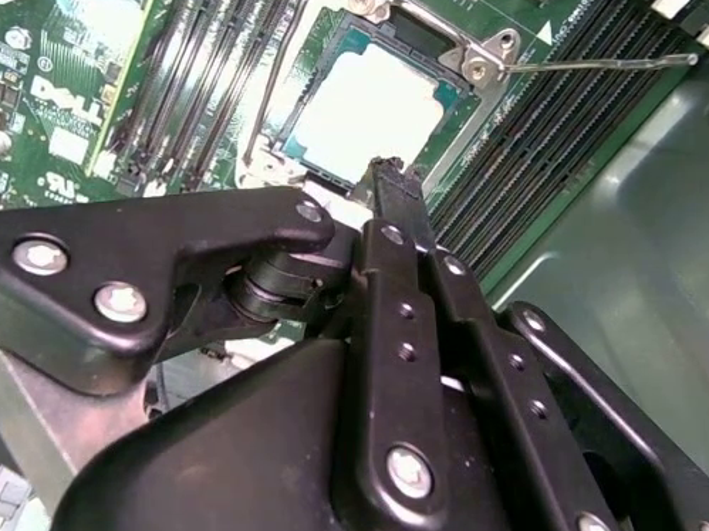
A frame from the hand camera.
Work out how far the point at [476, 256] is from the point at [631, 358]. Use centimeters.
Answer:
Around 8 centimeters.
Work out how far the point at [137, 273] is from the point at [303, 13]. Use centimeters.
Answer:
Around 14 centimeters.
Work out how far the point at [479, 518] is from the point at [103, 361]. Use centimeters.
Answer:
Around 5 centimeters.
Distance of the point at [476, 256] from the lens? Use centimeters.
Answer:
Around 24 centimeters.
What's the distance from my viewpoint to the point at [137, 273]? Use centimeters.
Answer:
Around 8 centimeters.
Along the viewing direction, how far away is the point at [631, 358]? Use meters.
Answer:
Around 0.18 meters.
